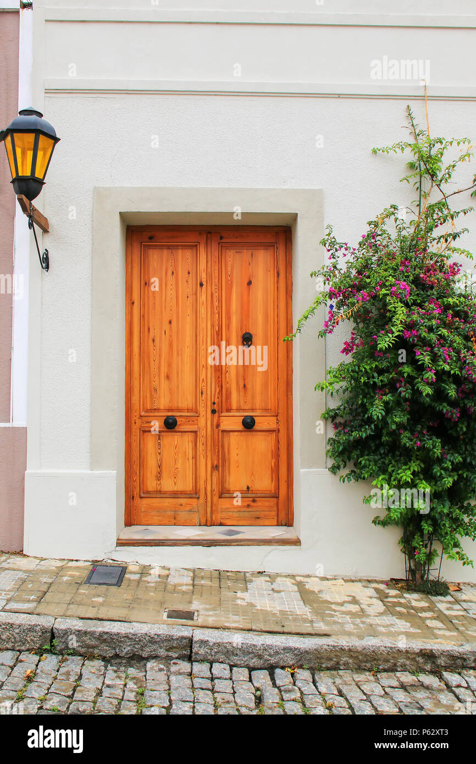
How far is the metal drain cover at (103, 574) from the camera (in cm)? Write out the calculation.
Edge pixels: (88, 574), (123, 576)
Actual size: about 27.8 cm
Size in the image = sqrt((123 - 88)^2 + (576 - 574)^2) = 35 px
Focal length: about 530 px
Distance = focal length * actual size / size in the image = 530 * 27.8 / 35 = 421.0 cm
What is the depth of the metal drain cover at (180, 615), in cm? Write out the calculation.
Edge pixels: (164, 613), (196, 615)
Actual size: about 21.5 cm
Size in the image = sqrt((196 - 164)^2 + (615 - 613)^2) = 32 px
Distance = focal length * actual size / size in the image = 530 * 21.5 / 32 = 356.1 cm
